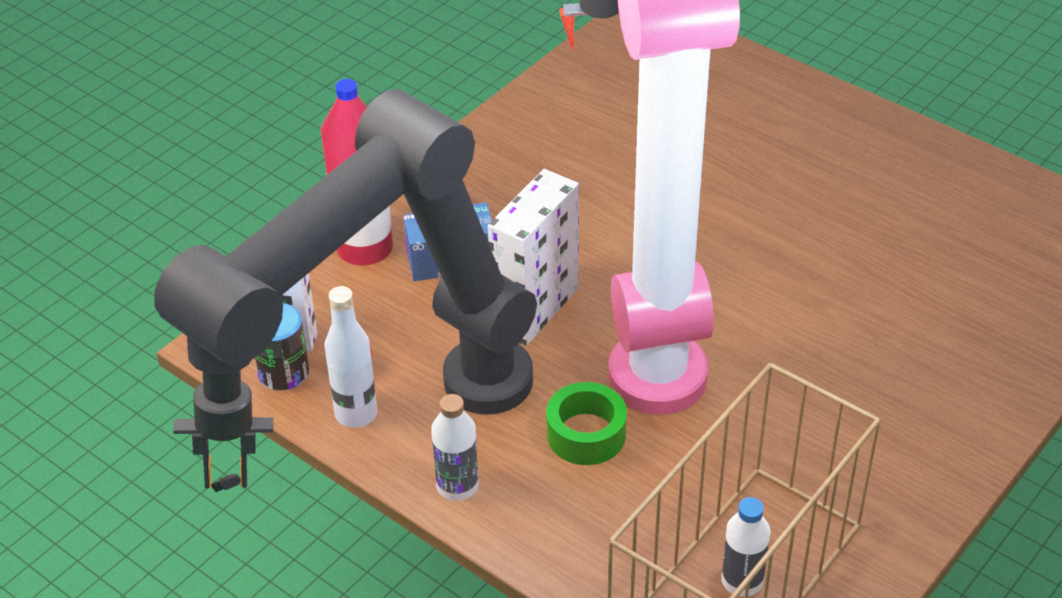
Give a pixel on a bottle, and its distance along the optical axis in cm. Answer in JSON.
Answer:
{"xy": [349, 363], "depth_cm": 228.7}

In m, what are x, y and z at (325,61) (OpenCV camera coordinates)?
(-0.481, -0.557, 4.003)

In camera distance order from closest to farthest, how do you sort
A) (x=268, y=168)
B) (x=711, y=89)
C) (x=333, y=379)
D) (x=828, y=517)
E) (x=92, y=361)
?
(x=828, y=517) < (x=333, y=379) < (x=711, y=89) < (x=92, y=361) < (x=268, y=168)

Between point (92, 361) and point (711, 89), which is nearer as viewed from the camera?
point (711, 89)

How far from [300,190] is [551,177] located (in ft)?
4.441

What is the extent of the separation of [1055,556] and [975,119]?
1.205 meters

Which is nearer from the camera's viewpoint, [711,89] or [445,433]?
[445,433]

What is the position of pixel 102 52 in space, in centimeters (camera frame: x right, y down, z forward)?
(-101.5, -58.2, 404.0)

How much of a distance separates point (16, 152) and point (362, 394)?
1.768m

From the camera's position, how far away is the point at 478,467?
2324mm

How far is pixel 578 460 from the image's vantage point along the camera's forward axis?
2.317 m

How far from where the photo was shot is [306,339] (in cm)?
246.6

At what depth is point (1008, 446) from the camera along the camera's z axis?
2335 mm

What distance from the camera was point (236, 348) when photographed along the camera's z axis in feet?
6.132

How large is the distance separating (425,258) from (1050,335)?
922mm

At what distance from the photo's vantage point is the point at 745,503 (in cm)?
208.5

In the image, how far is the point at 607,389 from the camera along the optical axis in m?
2.356

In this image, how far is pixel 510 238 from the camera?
7.709ft
